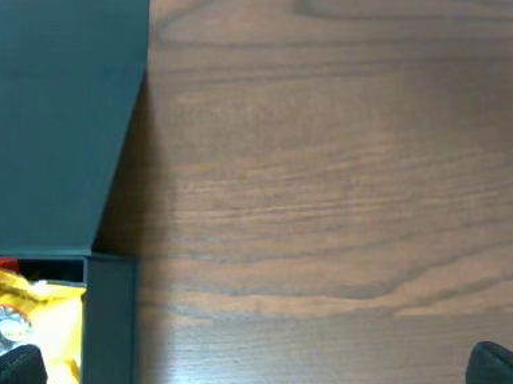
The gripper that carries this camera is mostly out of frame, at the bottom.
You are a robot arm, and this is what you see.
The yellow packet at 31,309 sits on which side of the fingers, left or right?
Left
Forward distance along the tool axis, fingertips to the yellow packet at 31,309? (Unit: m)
About 0.156 m
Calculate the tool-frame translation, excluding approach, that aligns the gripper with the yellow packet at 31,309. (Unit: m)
Left: 0.141 m / down: 0.098 m
